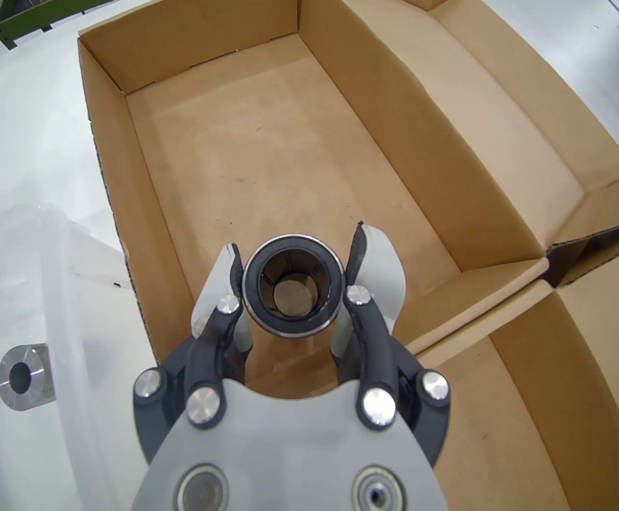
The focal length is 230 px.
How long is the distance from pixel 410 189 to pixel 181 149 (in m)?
0.211

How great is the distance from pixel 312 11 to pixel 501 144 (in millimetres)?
214

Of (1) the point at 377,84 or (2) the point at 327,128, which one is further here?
(2) the point at 327,128

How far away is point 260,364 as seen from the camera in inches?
6.42

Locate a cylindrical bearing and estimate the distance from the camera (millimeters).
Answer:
(253, 289), 107 millimeters

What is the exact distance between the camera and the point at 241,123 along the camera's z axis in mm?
221

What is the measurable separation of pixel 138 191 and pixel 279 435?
186mm

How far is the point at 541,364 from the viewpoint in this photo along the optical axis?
136mm

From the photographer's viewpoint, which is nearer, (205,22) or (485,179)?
(485,179)

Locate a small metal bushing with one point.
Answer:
[22, 377]

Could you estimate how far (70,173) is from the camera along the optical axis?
0.212 m

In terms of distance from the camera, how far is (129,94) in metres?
0.232

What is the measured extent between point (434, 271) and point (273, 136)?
18.4 cm

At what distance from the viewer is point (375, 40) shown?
16.6 cm

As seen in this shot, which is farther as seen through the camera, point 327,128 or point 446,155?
point 327,128

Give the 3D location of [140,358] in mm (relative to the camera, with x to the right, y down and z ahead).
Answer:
(-122, 87, 169)

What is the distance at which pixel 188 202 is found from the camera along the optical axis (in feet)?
0.653

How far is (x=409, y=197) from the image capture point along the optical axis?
0.199 metres

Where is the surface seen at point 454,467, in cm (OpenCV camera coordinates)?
(10.8, 15.8, 14.6)
